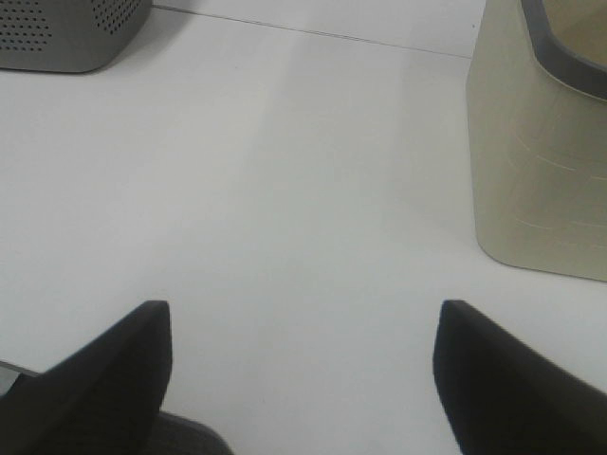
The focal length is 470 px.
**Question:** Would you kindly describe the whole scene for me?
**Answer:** The photo looks down at a mostly bare, white surface. Part of a beige container with a dark rim is at the upper right, and part of a dark grey object with small holes is at the upper left. Two dark gripper fingers reach in from the bottom, and another dark, rounded shape is partly visible at the lower left.

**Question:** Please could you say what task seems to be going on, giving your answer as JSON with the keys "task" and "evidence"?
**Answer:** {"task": "unclear, with nothing being held at the moment", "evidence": "the space between the gripper fingers is empty and the white surface beneath them is bare"}

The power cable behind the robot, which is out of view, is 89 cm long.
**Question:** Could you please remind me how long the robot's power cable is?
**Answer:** The power cable is 89 cm long.

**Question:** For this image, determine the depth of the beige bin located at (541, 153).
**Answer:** 267 millimetres, roughly.

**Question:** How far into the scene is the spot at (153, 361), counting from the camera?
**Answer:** About 105 millimetres.

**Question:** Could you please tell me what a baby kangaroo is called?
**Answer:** A joey.

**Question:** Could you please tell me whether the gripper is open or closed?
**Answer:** The gripper is open, with a wide gap between its two dark fingers.

